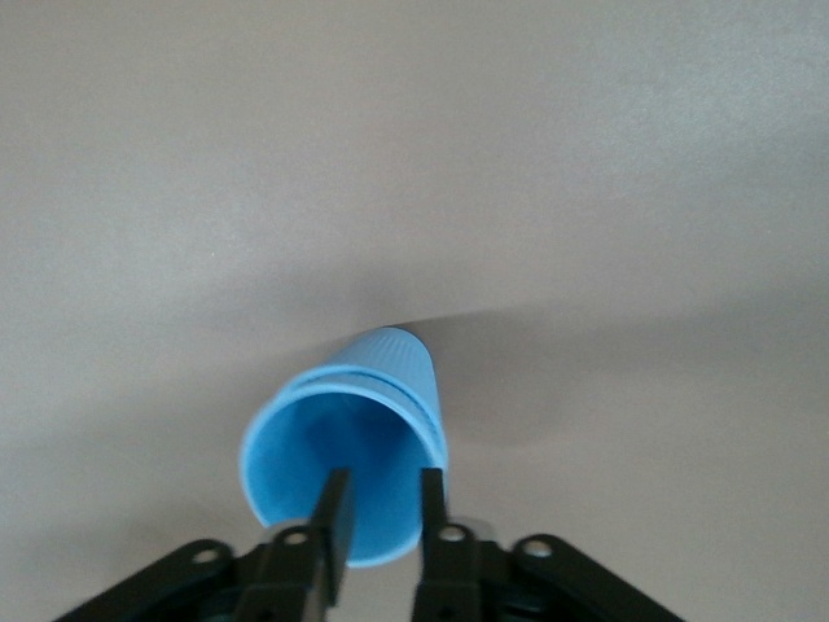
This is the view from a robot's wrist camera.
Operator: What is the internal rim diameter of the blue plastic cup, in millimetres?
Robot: 61 millimeters
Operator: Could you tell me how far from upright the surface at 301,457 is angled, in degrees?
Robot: 6 deg
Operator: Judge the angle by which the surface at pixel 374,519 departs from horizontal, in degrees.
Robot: 84 deg
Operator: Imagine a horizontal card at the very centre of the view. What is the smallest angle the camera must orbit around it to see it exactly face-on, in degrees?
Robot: 16 deg
